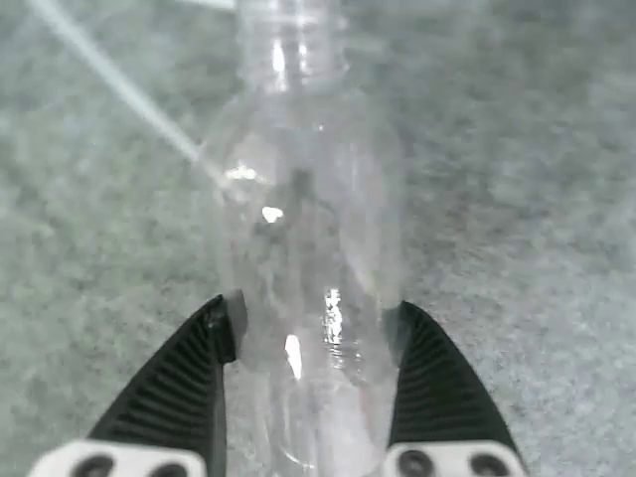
Of the spot at pixel 580,446 and the spot at pixel 606,308, the one with the larger depth is the spot at pixel 580,446.
The spot at pixel 103,393 and the spot at pixel 606,308 are 170 mm apart.
Looking at the spot at pixel 541,296 and the spot at pixel 29,82, the one further back is the spot at pixel 541,296.
Along the camera's viewing axis, the spot at pixel 544,422 is 159 mm out.
